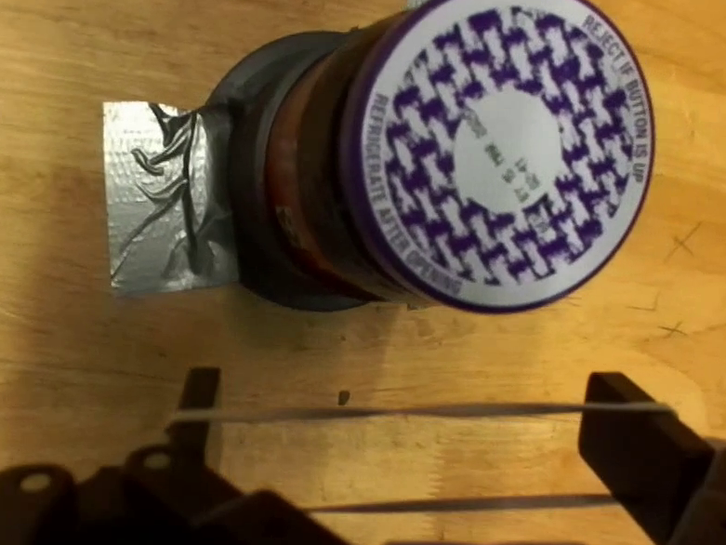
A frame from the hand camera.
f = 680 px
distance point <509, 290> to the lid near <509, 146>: 1.1 in
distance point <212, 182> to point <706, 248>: 8.7 in
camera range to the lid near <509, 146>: 5.5 in
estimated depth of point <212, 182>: 9.6 in
